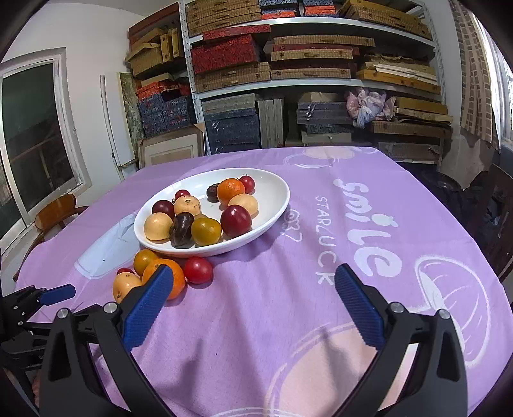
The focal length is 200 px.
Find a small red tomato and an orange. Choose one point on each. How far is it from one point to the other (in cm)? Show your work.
Small red tomato: pixel (198, 271), depth ~ 19.9 cm
Orange: pixel (230, 187), depth ~ 31.0 cm
Difference across the image ~ 10.5 cm
Depth difference = 31.0 - 19.9 = 11.1 cm
Total distance = sqrt(difference across the image**2 + depth difference**2) = sqrt(10.5**2 + 11.1**2) = 15.3 cm
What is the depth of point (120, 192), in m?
0.552
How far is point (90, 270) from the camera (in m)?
0.236
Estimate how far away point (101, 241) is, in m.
0.280
